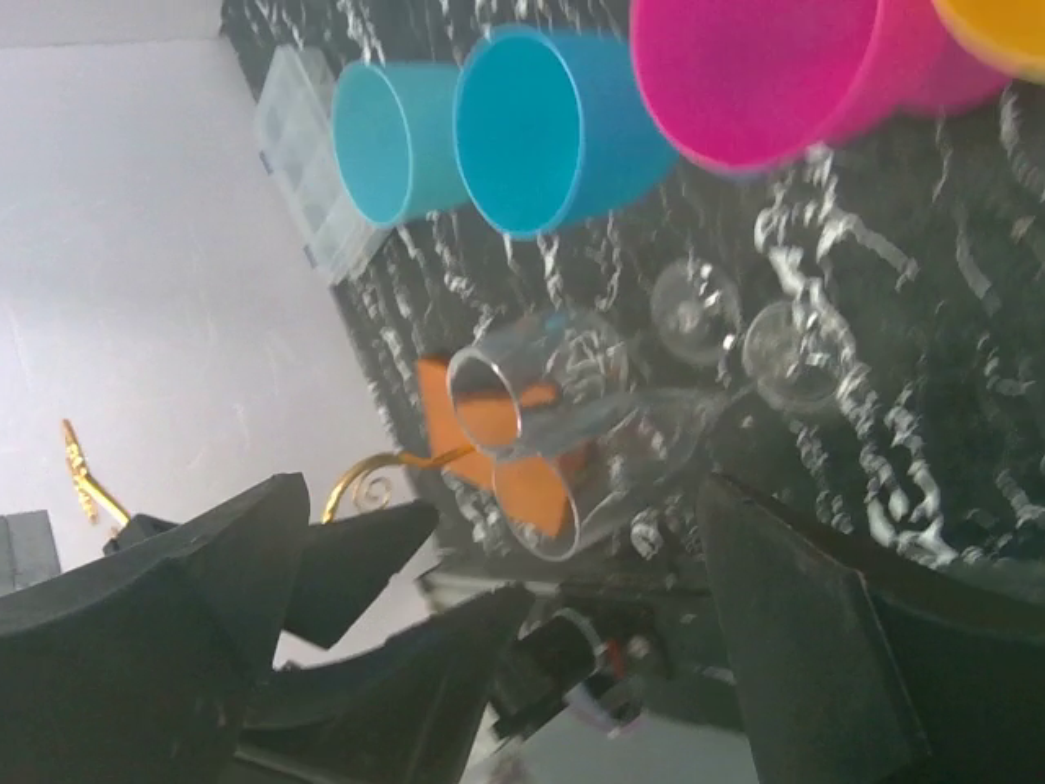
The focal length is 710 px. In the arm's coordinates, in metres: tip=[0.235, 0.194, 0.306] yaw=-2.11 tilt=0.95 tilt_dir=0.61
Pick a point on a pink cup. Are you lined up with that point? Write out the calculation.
Pink cup: at (771, 77)
Where the gripper would land, going straight down: (1017, 225)
Gap right in the image: about -0.061 m
Gap up in the image: about 0.063 m
Image right, in the arm's axes = (cos(yaw), sin(yaw)) = (cos(-2.11), sin(-2.11)) = (-0.513, -0.858)
Image up, in the arm's axes = (-sin(yaw), cos(yaw)) = (0.858, -0.513)
Move = gap right * image right + gap up * image up = -0.061 * (-0.513, -0.858) + 0.063 * (0.858, -0.513) = (0.085, 0.020) m
Target = tip + move = (0.235, 0.194) + (0.085, 0.020) = (0.320, 0.214) m
Distance to move = sqrt(0.085^2 + 0.020^2) = 0.087 m
Lined up (within 0.02 m)? 0.087 >= 0.02, so no
